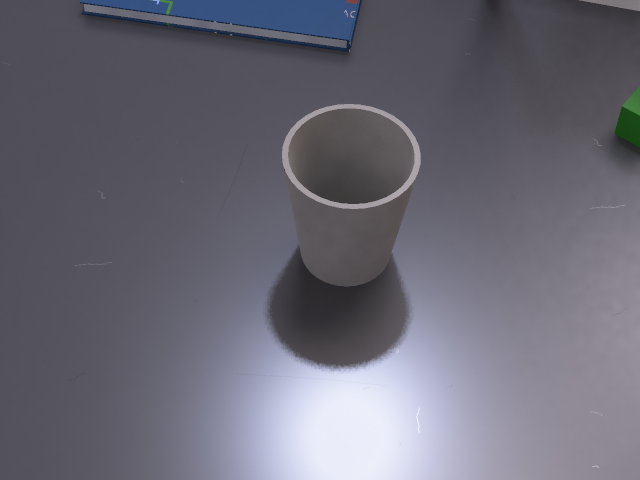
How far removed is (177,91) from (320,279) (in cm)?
15.8

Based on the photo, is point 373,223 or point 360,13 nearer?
point 373,223

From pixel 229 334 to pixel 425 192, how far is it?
0.142 meters

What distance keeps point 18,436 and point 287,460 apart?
0.428 ft

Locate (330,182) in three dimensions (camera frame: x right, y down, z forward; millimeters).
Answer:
(6, -30, 759)

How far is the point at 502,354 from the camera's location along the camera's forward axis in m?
0.729

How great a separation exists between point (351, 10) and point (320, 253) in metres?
0.200

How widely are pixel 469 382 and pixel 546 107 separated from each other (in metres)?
0.197

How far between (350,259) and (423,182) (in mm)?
91

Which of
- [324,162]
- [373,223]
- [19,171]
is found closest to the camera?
[373,223]

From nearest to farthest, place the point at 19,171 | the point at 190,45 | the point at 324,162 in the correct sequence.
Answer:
1. the point at 324,162
2. the point at 19,171
3. the point at 190,45

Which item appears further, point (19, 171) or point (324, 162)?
point (19, 171)

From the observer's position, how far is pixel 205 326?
73.5 cm

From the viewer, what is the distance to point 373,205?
2.255ft

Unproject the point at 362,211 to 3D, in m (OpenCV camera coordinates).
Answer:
(0.020, -0.014, 0.688)

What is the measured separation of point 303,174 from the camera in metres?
0.739

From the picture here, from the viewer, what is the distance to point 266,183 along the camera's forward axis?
79.5 cm

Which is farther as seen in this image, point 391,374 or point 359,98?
point 359,98

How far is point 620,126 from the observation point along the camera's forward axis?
81.7 cm

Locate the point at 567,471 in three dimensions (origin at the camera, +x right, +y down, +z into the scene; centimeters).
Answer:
(11.9, 11.1, 68.9)

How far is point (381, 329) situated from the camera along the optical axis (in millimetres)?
737

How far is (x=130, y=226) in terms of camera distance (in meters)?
0.774

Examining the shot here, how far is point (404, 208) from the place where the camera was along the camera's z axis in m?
0.715
